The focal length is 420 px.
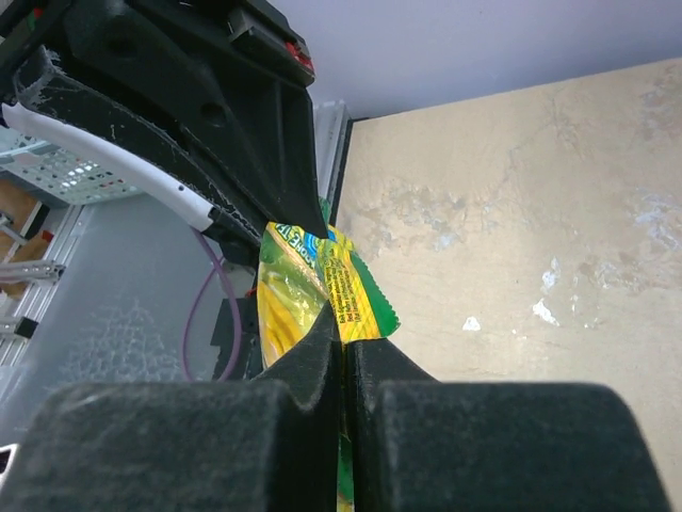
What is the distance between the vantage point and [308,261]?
0.160 metres

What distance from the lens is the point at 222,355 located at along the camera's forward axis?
1.729 ft

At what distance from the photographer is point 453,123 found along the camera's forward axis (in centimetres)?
58.1

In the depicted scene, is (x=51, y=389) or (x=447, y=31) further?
(x=51, y=389)

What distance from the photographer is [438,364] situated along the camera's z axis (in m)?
0.429

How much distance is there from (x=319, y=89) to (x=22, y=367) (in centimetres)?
65.2

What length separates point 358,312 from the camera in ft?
0.412

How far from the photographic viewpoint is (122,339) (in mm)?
609

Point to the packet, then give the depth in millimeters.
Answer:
[304,288], 156 millimeters

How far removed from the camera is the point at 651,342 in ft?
1.201

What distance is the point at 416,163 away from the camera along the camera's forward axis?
570 mm

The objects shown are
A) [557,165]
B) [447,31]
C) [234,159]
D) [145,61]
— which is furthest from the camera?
[447,31]

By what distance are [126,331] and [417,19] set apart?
23.44 inches

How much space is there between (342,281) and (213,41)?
0.304 ft

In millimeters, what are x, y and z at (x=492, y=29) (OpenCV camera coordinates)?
(187, -301, 536)

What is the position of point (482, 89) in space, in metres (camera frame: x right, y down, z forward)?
(0.197, -0.254, 0.612)

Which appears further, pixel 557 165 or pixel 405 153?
pixel 405 153

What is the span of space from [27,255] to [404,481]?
97.9 centimetres
